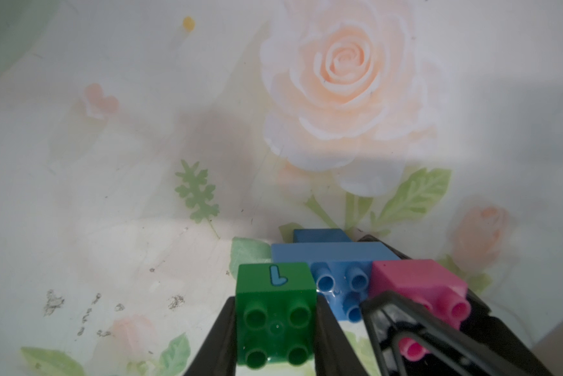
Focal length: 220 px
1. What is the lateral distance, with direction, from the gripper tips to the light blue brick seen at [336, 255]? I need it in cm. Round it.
Right: 3 centimeters.
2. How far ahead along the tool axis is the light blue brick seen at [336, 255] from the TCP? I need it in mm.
24 millimeters.
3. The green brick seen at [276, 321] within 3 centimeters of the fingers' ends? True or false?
True.
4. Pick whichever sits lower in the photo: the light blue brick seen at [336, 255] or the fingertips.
The fingertips.
